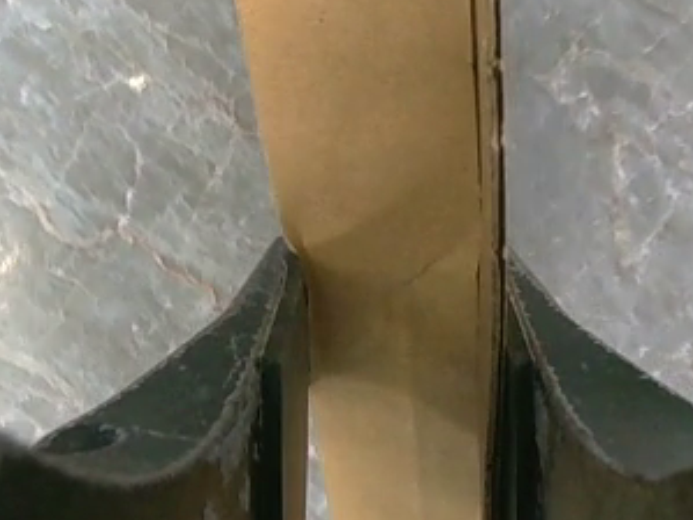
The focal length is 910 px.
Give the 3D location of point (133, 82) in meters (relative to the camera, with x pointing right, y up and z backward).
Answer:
(-0.060, 0.050, -0.257)

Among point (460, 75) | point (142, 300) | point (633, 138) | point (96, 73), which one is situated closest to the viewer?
point (460, 75)

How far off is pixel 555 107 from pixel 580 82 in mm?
13

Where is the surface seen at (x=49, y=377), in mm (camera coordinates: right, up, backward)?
(-86, -33, -276)

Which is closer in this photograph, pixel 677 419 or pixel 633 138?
pixel 677 419

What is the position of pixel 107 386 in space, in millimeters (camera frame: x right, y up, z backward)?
(-71, -37, -282)

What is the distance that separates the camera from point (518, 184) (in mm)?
299

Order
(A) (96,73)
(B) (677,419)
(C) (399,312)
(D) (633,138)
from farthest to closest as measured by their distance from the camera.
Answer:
(D) (633,138) → (A) (96,73) → (C) (399,312) → (B) (677,419)

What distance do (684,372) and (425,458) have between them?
0.230 m

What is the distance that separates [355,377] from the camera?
13.9 cm

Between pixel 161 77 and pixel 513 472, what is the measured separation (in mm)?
192

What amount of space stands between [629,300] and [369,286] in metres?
0.220

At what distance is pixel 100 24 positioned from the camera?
0.821ft

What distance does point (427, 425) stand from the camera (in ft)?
0.460

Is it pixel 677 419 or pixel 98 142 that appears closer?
pixel 677 419

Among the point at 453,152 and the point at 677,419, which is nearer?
the point at 677,419

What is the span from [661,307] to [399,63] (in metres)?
0.251

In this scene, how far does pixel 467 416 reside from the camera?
0.450 feet

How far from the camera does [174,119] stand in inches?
10.37

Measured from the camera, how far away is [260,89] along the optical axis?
114 mm

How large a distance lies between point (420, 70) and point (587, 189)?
212 mm

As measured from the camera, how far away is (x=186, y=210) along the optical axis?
0.272m

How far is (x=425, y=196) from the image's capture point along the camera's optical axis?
0.119 m
